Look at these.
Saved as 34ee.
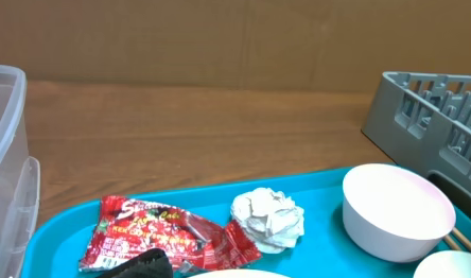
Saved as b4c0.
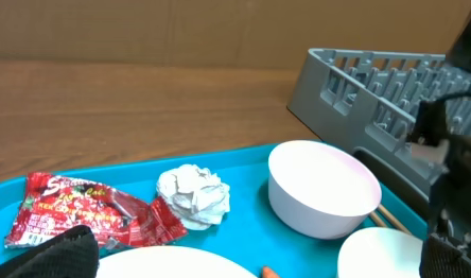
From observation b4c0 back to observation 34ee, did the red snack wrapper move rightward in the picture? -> yes
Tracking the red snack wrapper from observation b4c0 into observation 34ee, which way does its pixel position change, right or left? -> right
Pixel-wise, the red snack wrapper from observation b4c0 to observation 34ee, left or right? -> right
